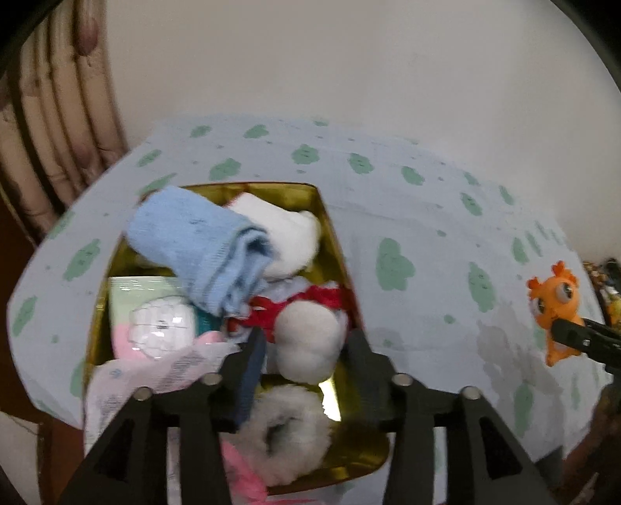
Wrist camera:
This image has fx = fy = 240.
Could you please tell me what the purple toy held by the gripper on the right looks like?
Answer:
It's actually orange, with big eyes.
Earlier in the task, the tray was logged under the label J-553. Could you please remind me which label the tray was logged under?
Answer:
It was logged under J-553.
Which is the more faraway one, the point at <290, 200> or the white plush ball near <307, 339>? Format: JSON
Answer:
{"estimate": "point at <290, 200>"}
Is the point at <115, 150> nearer than 40 inches to the camera or not? Format: JSON
Answer:
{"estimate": true}
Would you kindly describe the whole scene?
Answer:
A shiny gold tray filled with soft items, including a blue cloth and some white fluffy things, sits on a surface covered with a pale blue sheet with green shapes. Black gripper parts reach in from the bottom, and another gripper at the right holds an orange toy. Behind them are a plain pale wall and a patterned curtain.
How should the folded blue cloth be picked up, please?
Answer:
Pinch a raised fold gently and lift slowly.
Tell me the distance between the white plush ball near <307, 339> and the point at <462, 294>. Report lengths in inches. A rough figure will do. Format: JSON
Answer:
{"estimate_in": 8}
